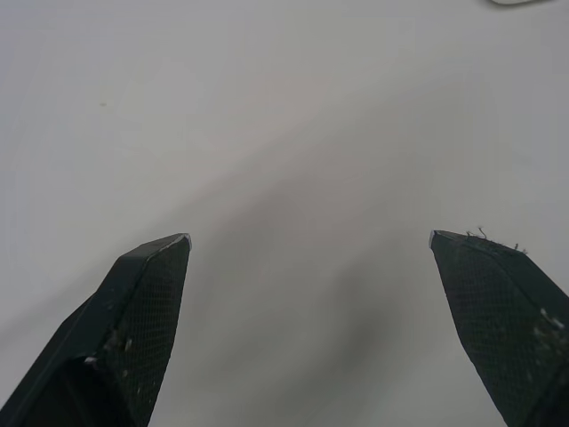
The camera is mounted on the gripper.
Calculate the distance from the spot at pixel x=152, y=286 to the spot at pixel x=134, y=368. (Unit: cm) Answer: 1.6 centimeters
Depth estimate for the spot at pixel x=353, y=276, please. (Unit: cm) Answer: 13.0 centimeters
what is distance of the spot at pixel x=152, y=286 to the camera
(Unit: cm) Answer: 7.3 centimeters
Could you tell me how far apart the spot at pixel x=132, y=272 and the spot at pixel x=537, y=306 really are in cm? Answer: 7.5 centimeters
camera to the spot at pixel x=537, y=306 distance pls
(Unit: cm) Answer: 6.1 centimeters
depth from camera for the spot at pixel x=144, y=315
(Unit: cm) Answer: 6.9 centimeters
